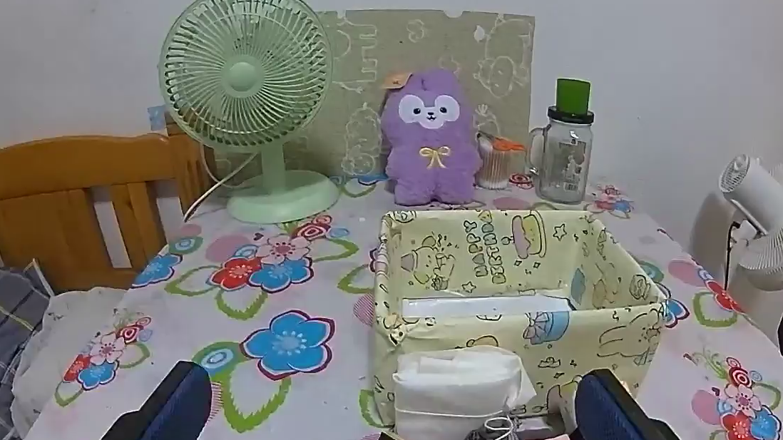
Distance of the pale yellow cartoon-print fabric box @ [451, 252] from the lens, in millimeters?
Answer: Maybe 387 millimeters.
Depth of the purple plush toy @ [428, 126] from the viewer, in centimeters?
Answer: Estimated at 61.6 centimeters.
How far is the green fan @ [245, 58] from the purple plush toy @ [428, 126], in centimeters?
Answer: Around 27.8 centimeters.
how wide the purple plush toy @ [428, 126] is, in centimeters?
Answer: Best guess: 13.0 centimeters.
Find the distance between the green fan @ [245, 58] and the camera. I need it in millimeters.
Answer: 450 millimeters.
